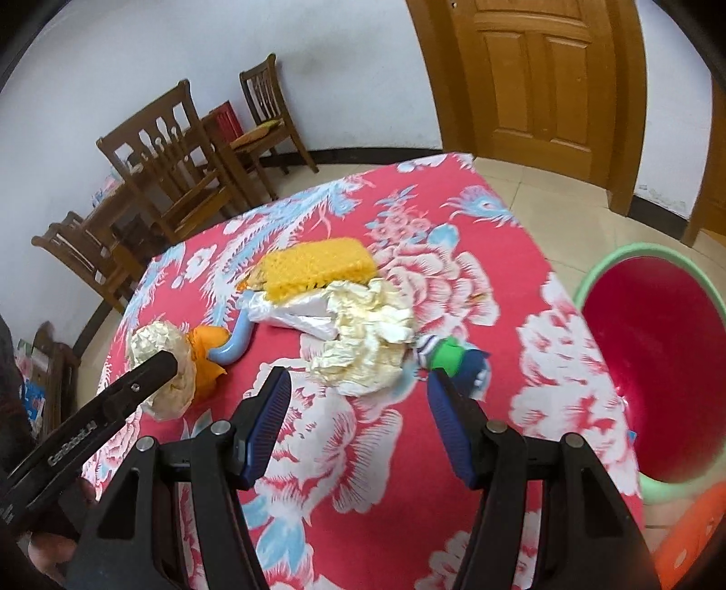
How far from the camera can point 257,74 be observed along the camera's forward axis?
1.271 m

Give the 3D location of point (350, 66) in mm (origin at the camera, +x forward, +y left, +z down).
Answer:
(1085, 53, -1235)

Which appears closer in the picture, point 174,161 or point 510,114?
point 174,161

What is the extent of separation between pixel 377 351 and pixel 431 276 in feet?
0.289

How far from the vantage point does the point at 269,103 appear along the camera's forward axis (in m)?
1.424

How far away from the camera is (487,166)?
1258mm

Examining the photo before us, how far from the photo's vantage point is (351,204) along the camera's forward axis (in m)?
0.315

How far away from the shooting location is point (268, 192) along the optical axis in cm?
156.6

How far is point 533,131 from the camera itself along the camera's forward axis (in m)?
1.003

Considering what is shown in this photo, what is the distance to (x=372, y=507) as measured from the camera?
12.3 cm

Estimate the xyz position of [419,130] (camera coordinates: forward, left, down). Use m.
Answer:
(1.236, -0.307, -0.886)

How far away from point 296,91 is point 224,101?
79.3cm

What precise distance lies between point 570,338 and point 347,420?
0.155 metres

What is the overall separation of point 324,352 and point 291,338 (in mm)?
72

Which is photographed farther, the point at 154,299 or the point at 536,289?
the point at 154,299

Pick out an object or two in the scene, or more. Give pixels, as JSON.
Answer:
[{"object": "red bin", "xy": [654, 390]}]

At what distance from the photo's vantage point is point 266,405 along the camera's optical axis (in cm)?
8.8

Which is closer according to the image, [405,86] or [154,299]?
[154,299]
